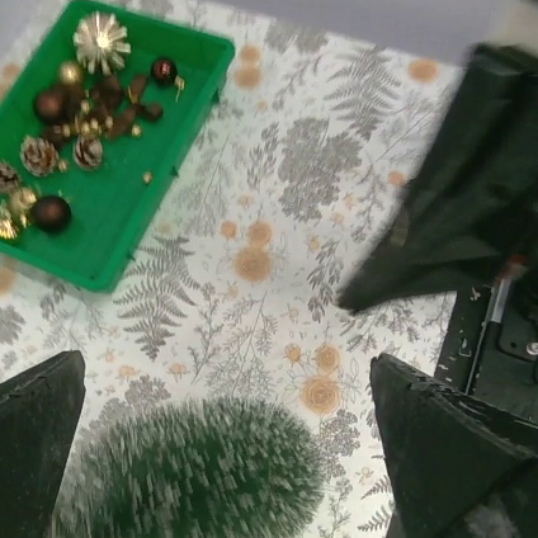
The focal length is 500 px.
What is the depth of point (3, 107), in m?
0.62
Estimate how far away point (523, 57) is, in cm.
20.5
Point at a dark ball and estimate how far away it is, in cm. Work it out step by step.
Position in the image: (52, 213)
Endpoints: (31, 214), (71, 214)
Size in the image = 71 − 31 = 40 px
Real size ≈ 4.7 cm
Distance = focal length × real size / size in the image = 500 × 4.7 / 40 = 58.8 cm
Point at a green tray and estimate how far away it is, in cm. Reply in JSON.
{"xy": [114, 206], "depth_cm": 63.4}
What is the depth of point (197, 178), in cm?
64.2
